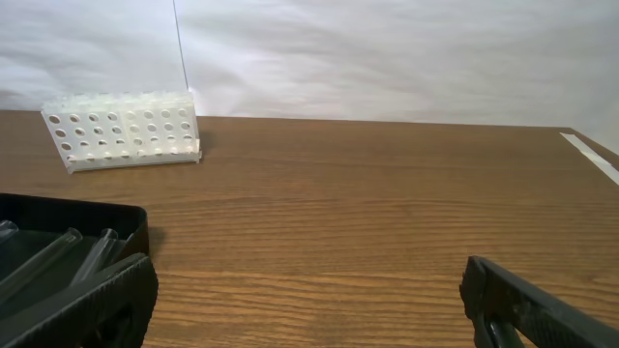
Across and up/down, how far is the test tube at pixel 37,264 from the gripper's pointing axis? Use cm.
26 cm to the left and 14 cm down
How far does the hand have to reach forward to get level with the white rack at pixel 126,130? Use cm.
Roughly 34 cm
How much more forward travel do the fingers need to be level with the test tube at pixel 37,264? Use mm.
Roughly 148 mm
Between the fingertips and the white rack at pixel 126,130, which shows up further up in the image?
The white rack at pixel 126,130
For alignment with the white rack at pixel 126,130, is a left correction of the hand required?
Yes
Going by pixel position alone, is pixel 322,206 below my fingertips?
No
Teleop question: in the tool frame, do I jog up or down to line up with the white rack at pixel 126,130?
Down
